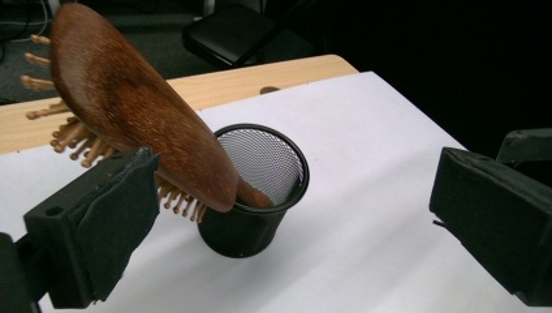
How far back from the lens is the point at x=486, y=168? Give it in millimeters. It's about 72 mm away.
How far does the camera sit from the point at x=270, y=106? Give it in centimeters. About 43.3 cm from the camera.
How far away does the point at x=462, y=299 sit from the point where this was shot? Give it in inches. Close to 12.2 in.
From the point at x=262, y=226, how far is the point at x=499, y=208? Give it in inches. 7.1 in
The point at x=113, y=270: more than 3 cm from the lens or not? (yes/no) yes
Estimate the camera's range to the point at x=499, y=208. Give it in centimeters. It's about 6.7 cm away.
